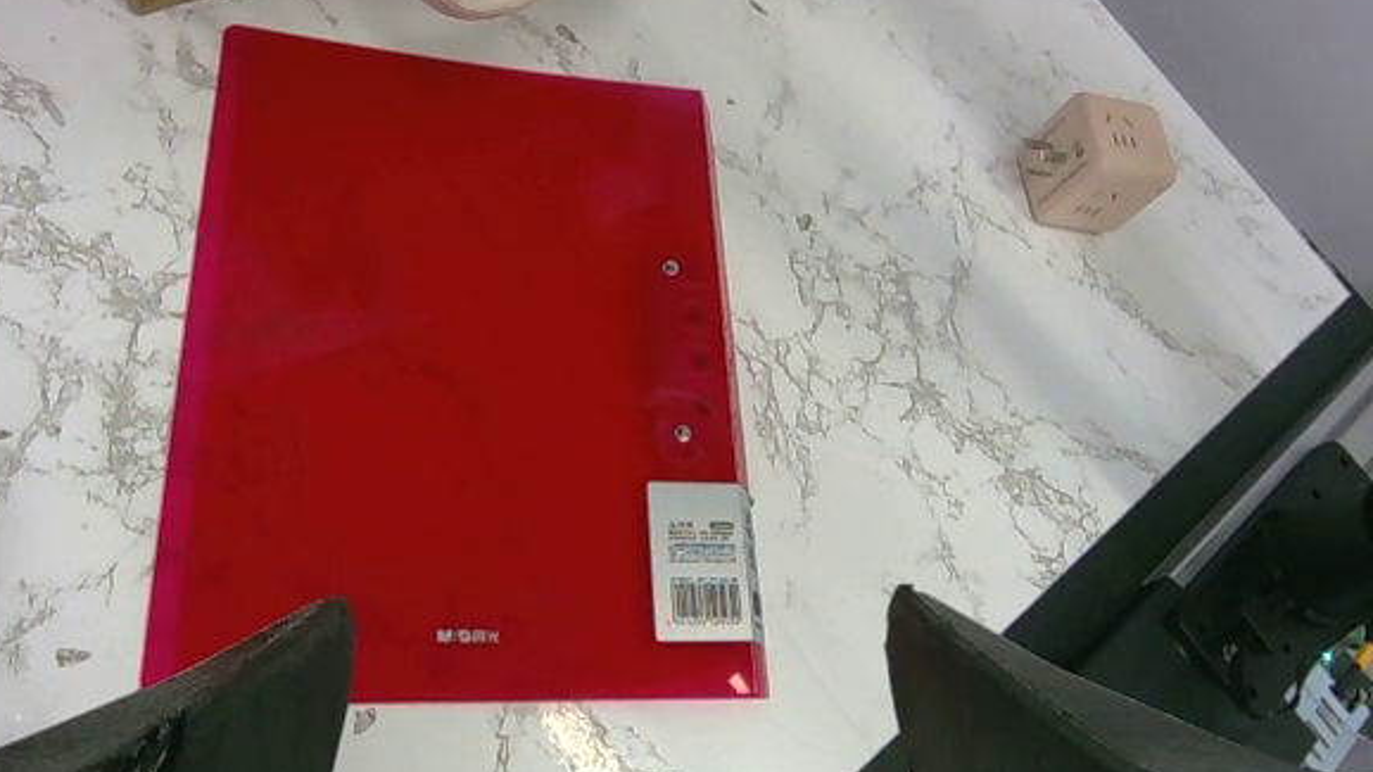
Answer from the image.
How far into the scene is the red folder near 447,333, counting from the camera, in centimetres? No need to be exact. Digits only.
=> 41
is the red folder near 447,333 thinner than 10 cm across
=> no
